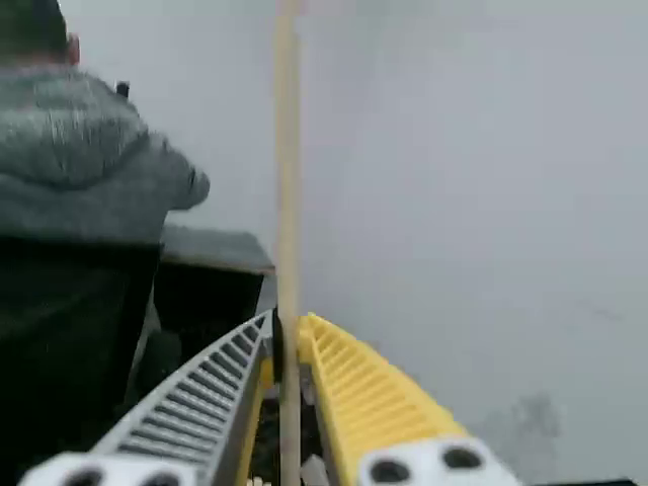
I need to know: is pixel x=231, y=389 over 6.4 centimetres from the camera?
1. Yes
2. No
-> 1
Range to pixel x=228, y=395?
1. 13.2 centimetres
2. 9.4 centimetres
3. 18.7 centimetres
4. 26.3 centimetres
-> 2
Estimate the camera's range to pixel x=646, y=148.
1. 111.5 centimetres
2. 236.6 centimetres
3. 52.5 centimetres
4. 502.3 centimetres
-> 3
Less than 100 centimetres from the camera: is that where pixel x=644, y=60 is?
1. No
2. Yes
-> 2
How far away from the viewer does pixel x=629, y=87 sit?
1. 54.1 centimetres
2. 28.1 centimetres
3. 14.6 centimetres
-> 1
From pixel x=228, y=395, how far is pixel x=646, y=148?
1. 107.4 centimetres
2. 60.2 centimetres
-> 2
